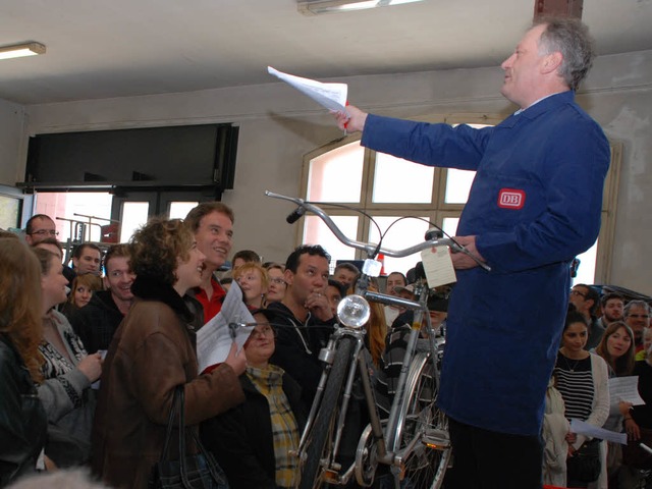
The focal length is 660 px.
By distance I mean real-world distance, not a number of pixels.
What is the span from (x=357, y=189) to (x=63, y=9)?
4.21m

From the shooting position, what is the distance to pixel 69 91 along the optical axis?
36.0 feet

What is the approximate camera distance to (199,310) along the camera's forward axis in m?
2.79

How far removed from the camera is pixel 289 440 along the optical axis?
271cm

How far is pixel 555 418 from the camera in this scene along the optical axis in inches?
156

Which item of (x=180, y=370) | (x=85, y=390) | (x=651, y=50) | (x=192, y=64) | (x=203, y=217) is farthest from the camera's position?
(x=192, y=64)

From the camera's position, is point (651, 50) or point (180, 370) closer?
point (180, 370)

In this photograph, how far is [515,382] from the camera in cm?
187

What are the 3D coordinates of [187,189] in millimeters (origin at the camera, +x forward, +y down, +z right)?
(10141, -831, -2105)

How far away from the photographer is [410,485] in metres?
3.05

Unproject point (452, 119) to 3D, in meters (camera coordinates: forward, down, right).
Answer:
(7.97, -1.50, 1.52)

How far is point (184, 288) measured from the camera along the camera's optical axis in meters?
2.48

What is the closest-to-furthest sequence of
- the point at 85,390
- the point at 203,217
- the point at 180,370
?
the point at 180,370 < the point at 85,390 < the point at 203,217

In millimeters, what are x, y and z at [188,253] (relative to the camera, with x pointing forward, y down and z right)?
(2473, 32, -510)

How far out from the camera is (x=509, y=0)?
611 cm

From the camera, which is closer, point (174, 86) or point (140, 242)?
point (140, 242)

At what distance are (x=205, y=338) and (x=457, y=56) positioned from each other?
6.23 metres

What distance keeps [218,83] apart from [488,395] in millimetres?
8628

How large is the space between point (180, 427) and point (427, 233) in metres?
0.99

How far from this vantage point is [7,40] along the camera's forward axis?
864 cm

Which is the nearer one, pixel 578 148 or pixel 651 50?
pixel 578 148

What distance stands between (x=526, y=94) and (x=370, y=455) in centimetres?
146

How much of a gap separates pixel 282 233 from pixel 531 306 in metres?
7.47
